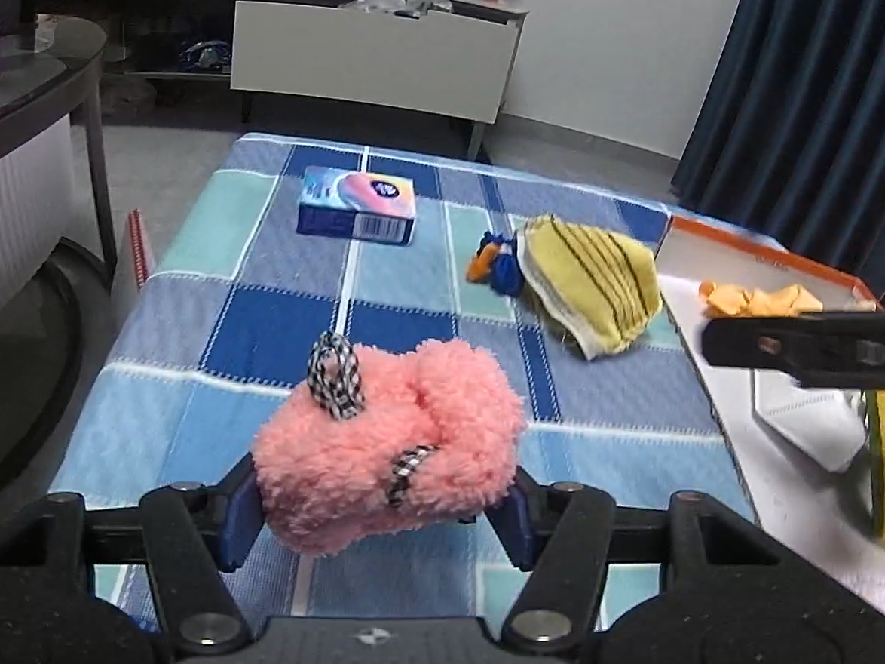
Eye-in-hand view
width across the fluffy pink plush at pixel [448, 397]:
6.1 centimetres
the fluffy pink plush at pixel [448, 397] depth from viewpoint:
12.0 centimetres
